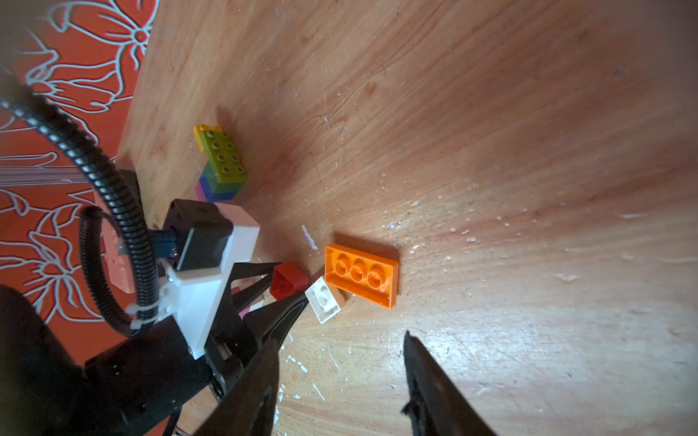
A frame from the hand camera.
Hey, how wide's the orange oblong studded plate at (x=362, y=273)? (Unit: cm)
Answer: 3.6
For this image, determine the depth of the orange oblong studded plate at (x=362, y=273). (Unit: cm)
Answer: 19.3
